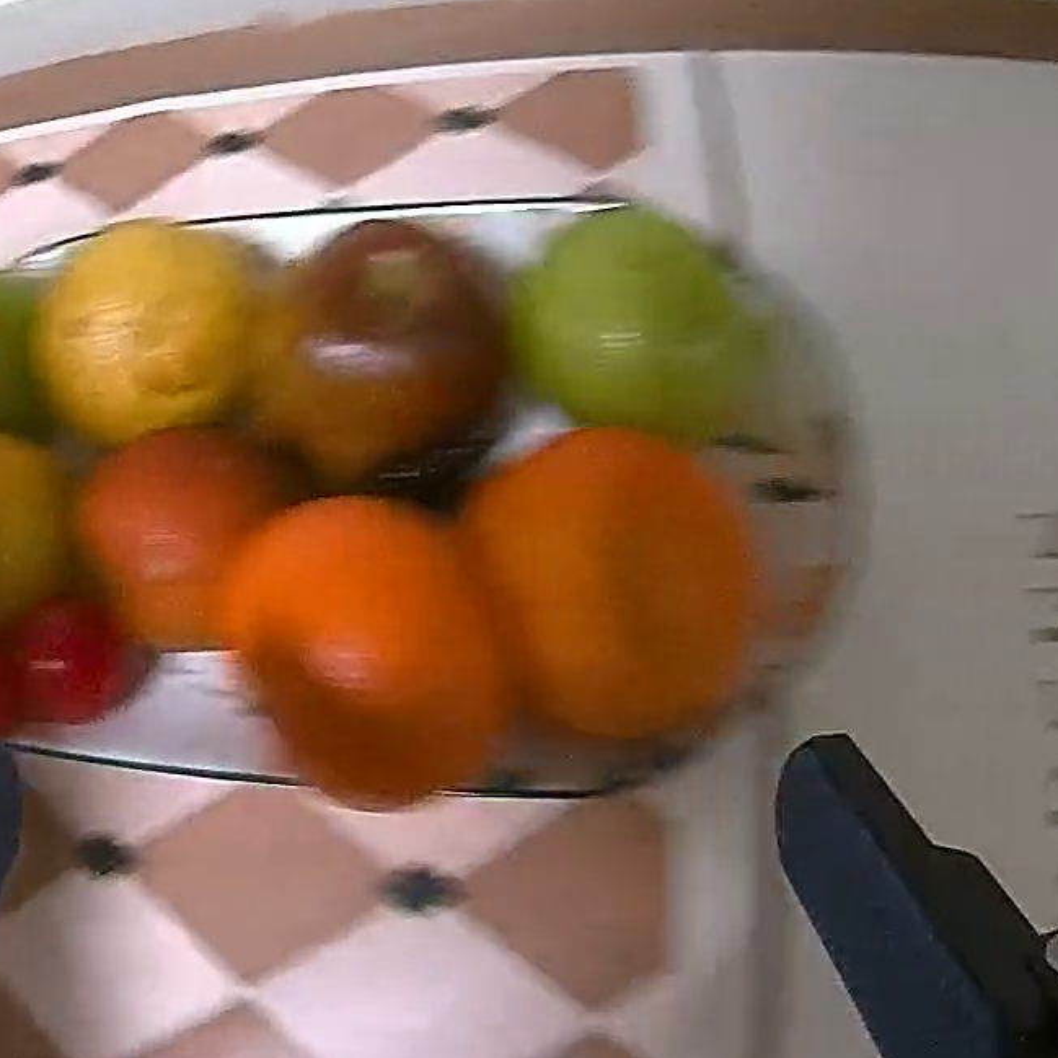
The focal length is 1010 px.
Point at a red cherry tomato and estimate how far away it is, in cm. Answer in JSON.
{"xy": [72, 656], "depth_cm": 22.9}
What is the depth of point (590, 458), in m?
0.196
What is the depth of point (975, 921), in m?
0.075
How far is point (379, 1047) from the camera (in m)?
0.212
